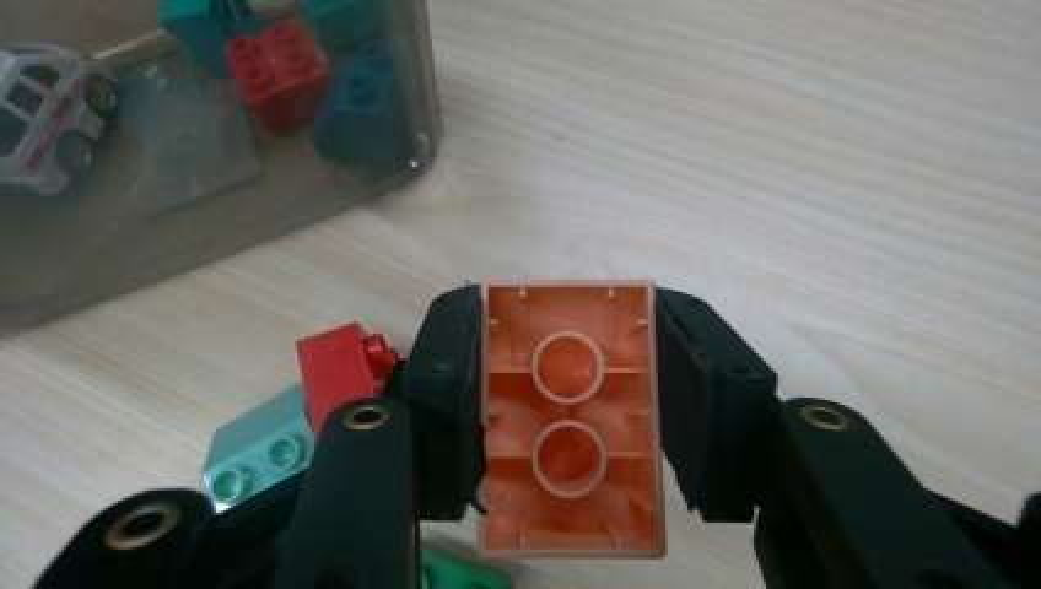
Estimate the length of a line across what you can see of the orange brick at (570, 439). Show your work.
Actual size ≈ 4.4 cm
Endpoints: (570, 283), (570, 555)
Size in the image = 555 - 283 = 272 px
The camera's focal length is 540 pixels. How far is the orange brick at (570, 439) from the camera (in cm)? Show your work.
Depth = focal length * actual size / size in the image = 540 * 4.4 / 272 = 8.7 cm
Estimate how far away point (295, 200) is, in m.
0.209
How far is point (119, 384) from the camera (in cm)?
18.7
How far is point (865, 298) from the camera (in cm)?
18.7
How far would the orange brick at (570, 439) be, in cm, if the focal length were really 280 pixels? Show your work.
Depth = focal length * actual size / size in the image = 280 * 4.4 / 272 = 4.5 cm
